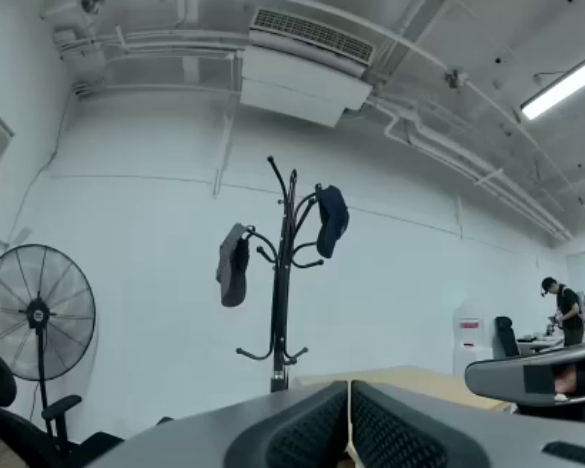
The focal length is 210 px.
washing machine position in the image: not in the image
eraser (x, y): no eraser in view
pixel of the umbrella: not in this picture
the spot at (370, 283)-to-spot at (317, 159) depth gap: 1.1ft
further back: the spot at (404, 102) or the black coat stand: the spot at (404, 102)
